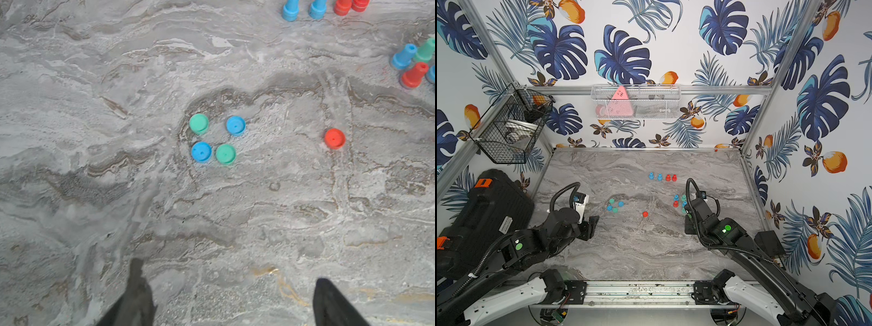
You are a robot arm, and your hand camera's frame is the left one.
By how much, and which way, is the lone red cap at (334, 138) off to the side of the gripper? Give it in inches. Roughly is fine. Looks like 5 in right.
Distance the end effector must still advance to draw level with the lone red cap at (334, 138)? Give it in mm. Looks like 263 mm.
